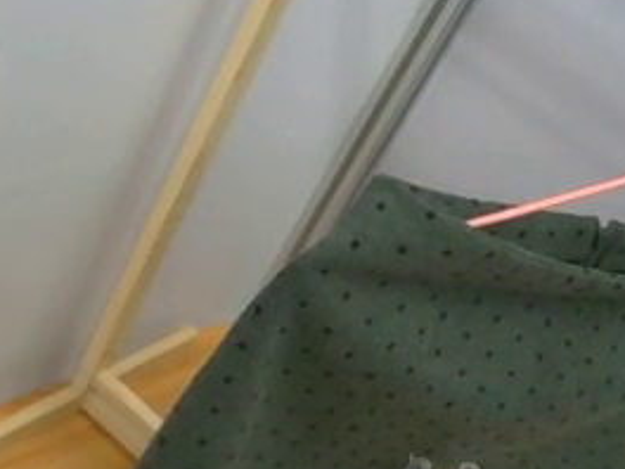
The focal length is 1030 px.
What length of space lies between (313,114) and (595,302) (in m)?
0.35

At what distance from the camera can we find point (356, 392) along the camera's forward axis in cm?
54.9

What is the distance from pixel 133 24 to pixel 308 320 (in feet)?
0.78

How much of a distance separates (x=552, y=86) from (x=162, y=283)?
14.09 inches

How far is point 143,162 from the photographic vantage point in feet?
2.43

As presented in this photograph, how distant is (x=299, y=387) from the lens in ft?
1.78

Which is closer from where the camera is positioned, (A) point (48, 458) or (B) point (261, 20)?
(B) point (261, 20)

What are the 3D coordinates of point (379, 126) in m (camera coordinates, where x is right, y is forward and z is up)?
(0.062, 0.916, 0.093)

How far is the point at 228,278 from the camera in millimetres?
950

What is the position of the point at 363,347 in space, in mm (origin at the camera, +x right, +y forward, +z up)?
(27, 524, -58)

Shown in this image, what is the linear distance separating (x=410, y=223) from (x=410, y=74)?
1.394ft

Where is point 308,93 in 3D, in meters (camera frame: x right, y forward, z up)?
(0.000, 0.830, 0.109)

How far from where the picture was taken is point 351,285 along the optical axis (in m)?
0.50

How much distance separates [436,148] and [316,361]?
0.42 meters

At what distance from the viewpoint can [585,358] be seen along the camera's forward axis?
2.013ft

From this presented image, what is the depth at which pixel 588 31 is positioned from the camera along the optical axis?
0.80 meters

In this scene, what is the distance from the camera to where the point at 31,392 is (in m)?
0.84

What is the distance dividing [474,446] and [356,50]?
360 mm

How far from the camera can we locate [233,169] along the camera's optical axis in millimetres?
829
